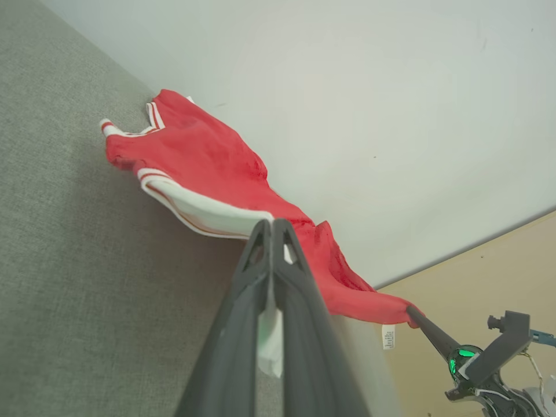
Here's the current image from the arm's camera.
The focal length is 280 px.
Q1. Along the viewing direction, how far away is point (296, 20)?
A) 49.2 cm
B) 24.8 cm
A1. A)

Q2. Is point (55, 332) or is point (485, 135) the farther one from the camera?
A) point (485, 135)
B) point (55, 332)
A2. A)

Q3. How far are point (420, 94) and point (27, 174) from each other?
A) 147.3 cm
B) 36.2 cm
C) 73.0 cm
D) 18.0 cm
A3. C)

